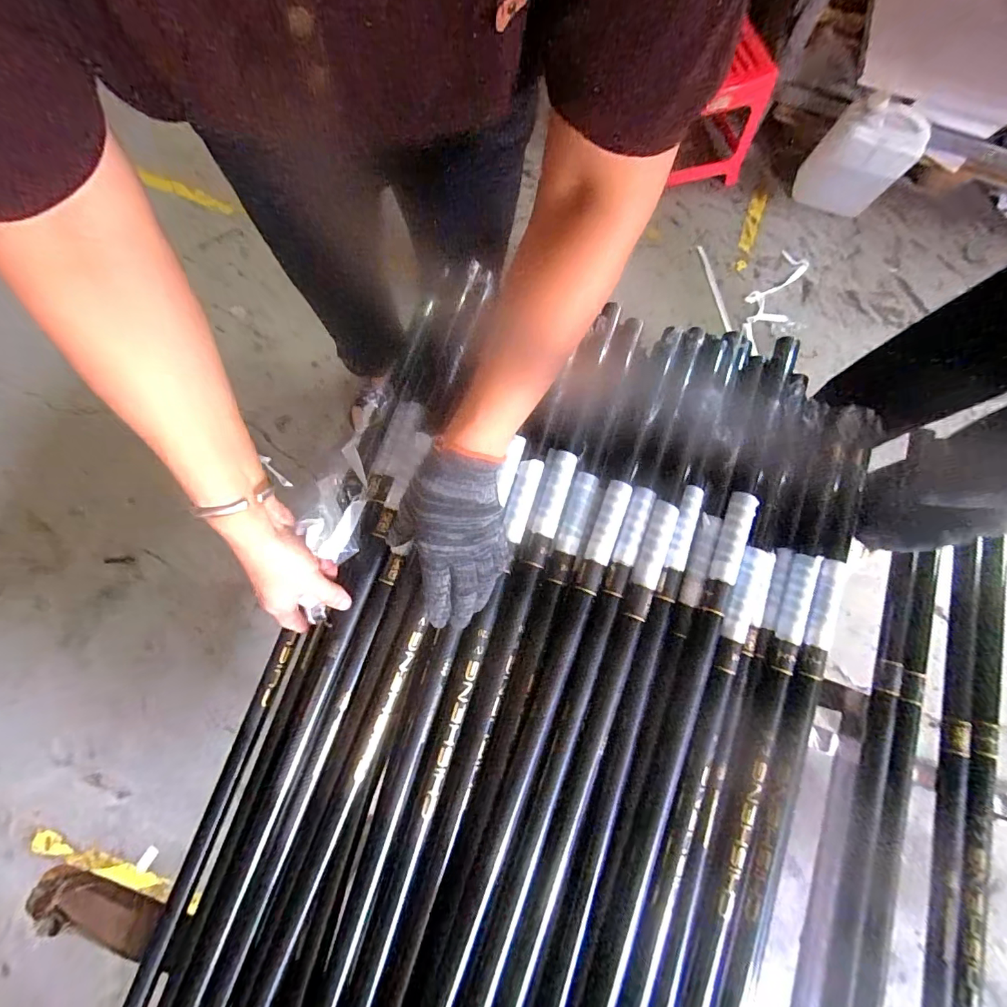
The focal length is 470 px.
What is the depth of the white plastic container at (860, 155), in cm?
122.7
